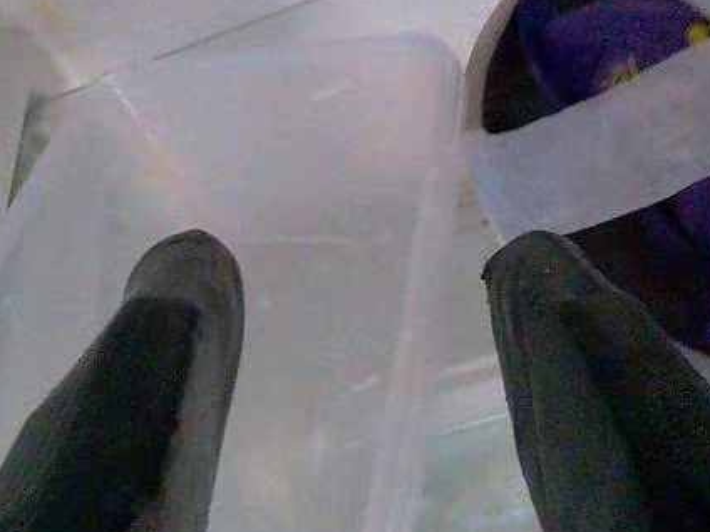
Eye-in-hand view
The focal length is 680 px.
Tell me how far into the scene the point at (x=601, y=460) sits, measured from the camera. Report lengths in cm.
about 6.7 centimetres
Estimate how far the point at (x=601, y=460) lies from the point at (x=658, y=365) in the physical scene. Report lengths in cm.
about 1.1 centimetres
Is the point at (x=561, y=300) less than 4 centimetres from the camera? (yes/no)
no
